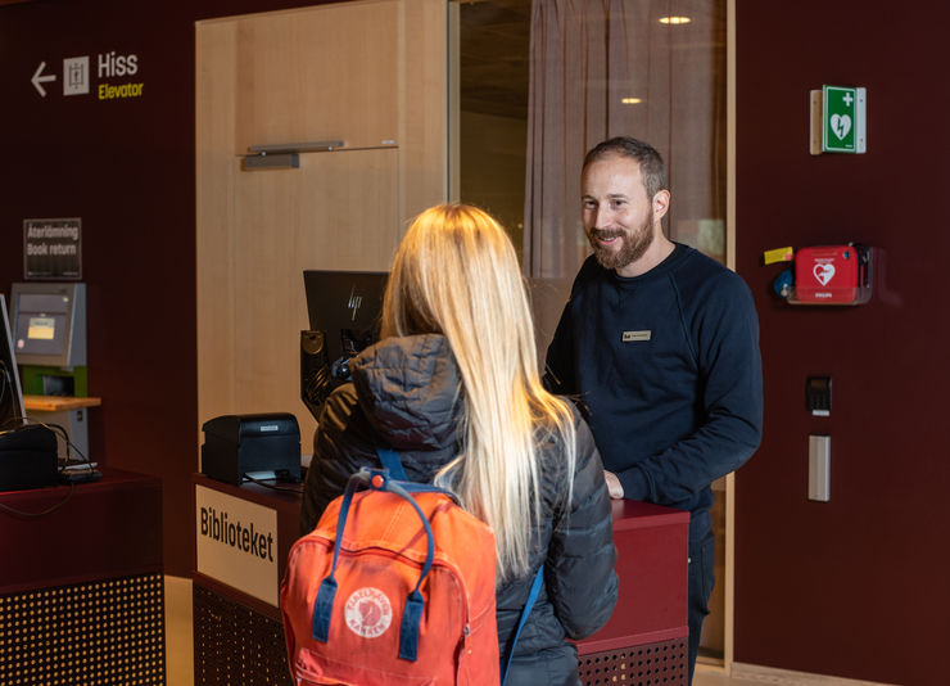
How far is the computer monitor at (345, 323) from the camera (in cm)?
284.8
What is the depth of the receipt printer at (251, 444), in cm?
281.4
